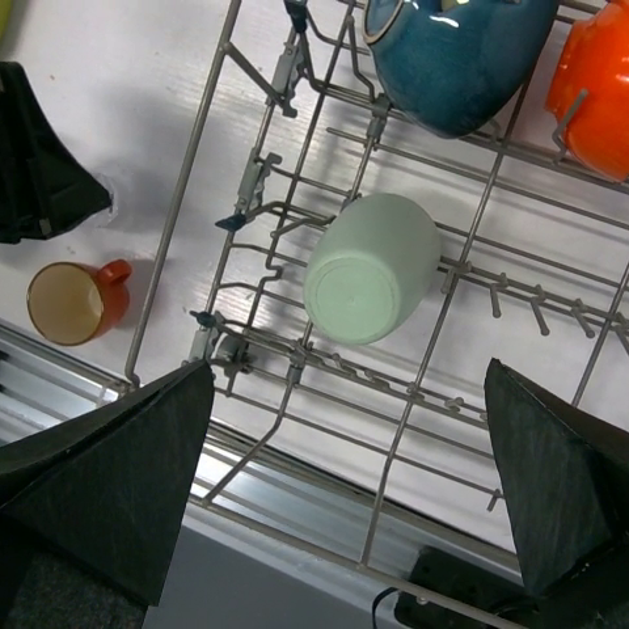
Which way should the blue-outside bowl seen at (460,59) slide to get farther from the centre of the photo, left or right?
A: right
B: left
=> A
Splitting the photo down the middle, which half would be wrong to throw away if the orange-red bowl seen at (621,79) is needed, left or right?
A: right
B: left
=> A
